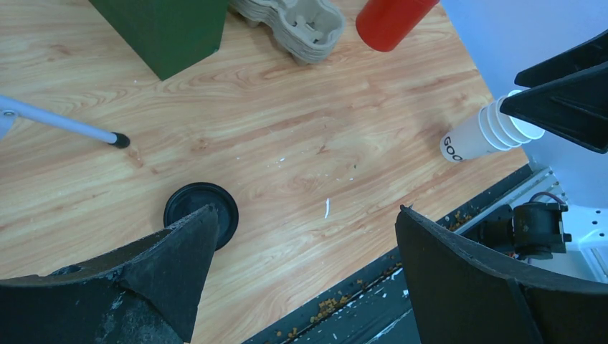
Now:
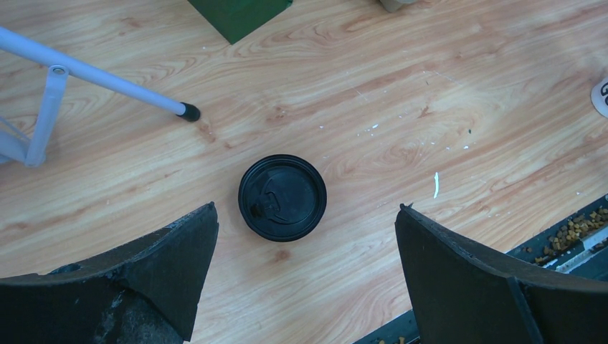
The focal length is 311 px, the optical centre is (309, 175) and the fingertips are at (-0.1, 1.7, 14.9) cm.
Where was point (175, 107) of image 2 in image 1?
[107, 136]
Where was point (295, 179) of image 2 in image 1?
[214, 202]
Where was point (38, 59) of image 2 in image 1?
out of view
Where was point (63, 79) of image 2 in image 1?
[11, 120]
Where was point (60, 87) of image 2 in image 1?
[8, 126]
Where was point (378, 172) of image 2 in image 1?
[283, 197]
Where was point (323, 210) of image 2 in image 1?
[235, 227]
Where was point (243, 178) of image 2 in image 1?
[168, 200]
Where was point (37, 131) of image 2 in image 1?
out of view
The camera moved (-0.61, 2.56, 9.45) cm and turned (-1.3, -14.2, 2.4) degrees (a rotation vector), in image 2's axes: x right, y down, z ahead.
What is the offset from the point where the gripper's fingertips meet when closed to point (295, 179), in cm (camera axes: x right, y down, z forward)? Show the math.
Match in image 1: (214, 202)
Lens distortion: small
Without the rotation = (214, 202) rotated by (1.3, 14.2, -2.4) degrees = (295, 196)
Disparity in y = 196 - 179 = 17 px
Pixels from centre = 196 - 175 = 21 px
Depth = (focal length · move down - pixels from centre · move ahead) / disparity = (311 · 2.56 - 21 · 9.45) / 17 = (796.16 - 198.45) / 17 = 597.71 / 17 = 35.2 cm
Right of the camera = (x - centre x) · depth / focal length = (295 - 309) · 35.2 / 311 = -1.6 cm
Down from the camera = (y - centre y) · depth / focal length = (179 - 175) · 35.2 / 311 = 0.5 cm
Offset = (right, down, depth) - fingertips = (-1.6, 0.5, 35.2) - (-0.1, 1.7, 14.9) = (-1.5, -1.2, 20.3) cm
If I closed now, would that point be between the fingertips? no
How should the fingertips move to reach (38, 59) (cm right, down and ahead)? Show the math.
Match in image 1: out of view, so can't triangulate
Depth by eye ≈ 20.8 cm
Right of the camera ≈ -18.4 cm
Down from the camera ≈ -7.8 cm
Offset = (right, down, depth) - fingertips = (-18.4, -7.8, 20.8) - (-0.1, 1.7, 14.9) = (-18.3, -9.5, 5.9) cm
If I closed now, would that point be between the fingertips? no
